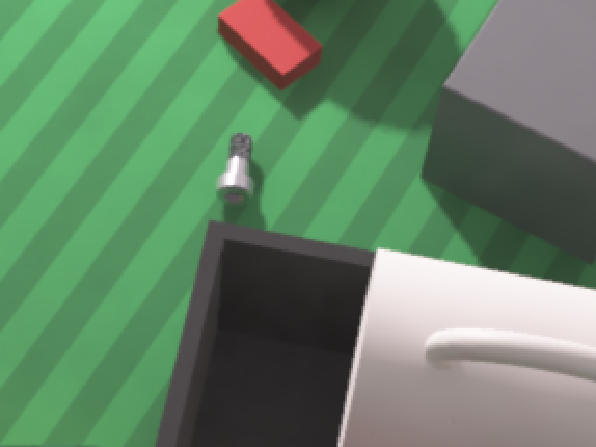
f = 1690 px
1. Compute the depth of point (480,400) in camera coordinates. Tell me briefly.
53.7 cm, roughly.
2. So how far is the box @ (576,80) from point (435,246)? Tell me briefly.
9.2 cm or so.
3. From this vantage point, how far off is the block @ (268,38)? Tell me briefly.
Approximately 74.1 cm.
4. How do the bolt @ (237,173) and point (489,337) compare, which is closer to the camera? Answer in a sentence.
It's point (489,337).
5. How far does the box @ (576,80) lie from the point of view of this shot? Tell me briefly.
About 67.3 cm from the camera.
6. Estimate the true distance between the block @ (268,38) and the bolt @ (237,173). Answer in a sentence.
It's about 7.4 cm.
